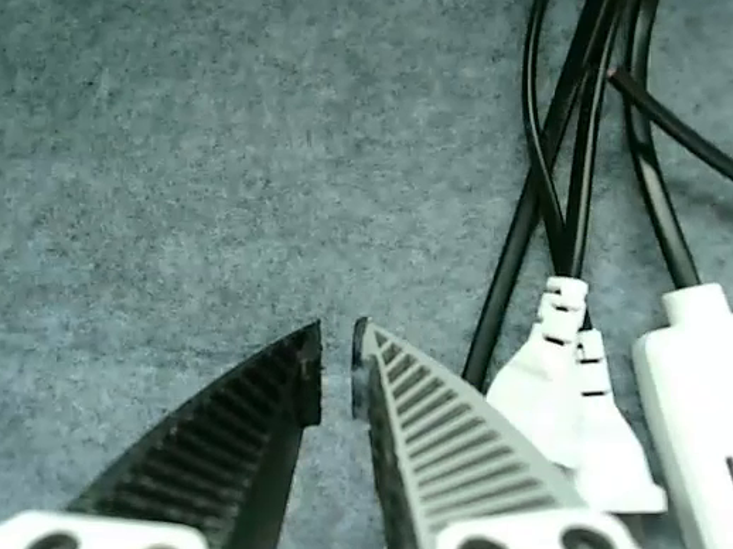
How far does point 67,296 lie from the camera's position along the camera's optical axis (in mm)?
176

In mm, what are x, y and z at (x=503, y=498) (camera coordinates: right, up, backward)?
(17, -28, -83)

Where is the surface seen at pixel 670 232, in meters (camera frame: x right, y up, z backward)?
(0.068, 0.009, -0.146)

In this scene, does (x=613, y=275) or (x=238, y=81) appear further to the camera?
(x=238, y=81)

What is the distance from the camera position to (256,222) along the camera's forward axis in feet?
0.558

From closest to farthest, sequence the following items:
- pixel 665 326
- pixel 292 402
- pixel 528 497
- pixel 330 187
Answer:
pixel 528 497, pixel 292 402, pixel 665 326, pixel 330 187

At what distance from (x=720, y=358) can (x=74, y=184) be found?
168 millimetres

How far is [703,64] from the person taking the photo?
0.510 ft

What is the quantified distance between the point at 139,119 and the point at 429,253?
93mm

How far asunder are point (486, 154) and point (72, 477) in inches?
5.36

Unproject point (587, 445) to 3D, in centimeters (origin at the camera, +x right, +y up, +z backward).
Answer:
(4.6, -3.6, -13.7)

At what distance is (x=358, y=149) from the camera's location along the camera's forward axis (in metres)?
0.168

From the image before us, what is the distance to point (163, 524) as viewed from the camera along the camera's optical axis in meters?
0.080

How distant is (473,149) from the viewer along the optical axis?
163mm

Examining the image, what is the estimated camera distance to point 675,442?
12.6cm

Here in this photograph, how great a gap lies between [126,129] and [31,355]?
6.8cm

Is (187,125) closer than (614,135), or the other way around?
(614,135)

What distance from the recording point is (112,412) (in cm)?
16.9

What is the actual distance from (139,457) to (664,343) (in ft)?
0.330

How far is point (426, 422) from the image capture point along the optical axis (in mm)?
98

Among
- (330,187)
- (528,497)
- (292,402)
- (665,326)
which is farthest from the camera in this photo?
(330,187)

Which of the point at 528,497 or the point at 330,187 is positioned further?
the point at 330,187
